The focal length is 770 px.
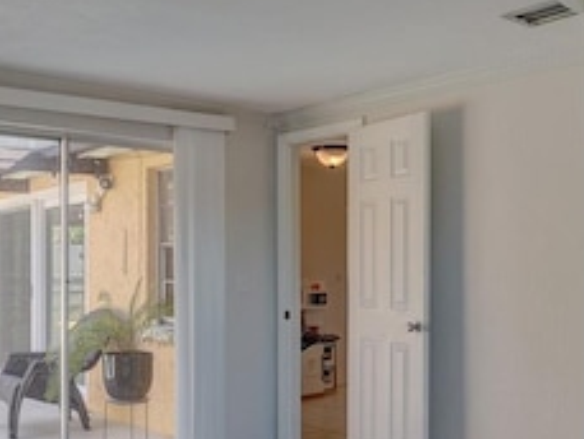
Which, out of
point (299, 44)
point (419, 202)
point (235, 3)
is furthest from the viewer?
point (419, 202)

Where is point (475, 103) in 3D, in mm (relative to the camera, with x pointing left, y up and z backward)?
(-963, 615, -4328)

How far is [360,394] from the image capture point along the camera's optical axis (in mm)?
4693

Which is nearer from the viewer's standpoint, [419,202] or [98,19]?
[98,19]

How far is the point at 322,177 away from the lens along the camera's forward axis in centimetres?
816

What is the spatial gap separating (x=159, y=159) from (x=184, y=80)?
0.86m

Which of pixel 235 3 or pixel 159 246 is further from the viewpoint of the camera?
pixel 159 246

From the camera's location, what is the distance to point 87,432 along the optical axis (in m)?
4.79

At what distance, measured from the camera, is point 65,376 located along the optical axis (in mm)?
4572

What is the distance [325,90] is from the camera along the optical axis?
15.4 ft

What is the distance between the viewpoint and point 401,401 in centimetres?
442

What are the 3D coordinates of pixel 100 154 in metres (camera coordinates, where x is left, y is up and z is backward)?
(1.22, 0.41, -4.75)

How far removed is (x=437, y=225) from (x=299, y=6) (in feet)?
5.91

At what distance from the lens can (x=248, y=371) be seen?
5168 mm

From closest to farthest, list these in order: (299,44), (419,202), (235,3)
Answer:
(235,3) → (299,44) → (419,202)

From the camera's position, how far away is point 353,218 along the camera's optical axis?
481 cm

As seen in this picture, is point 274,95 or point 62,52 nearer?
point 62,52

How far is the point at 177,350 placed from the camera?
4830 mm

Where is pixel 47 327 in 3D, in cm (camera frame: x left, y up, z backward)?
(152, -67, -456)

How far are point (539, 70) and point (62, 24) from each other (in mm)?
2351

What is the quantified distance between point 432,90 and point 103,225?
7.03 ft

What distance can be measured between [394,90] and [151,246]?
5.98 feet

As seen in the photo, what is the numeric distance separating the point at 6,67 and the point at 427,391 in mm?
2879
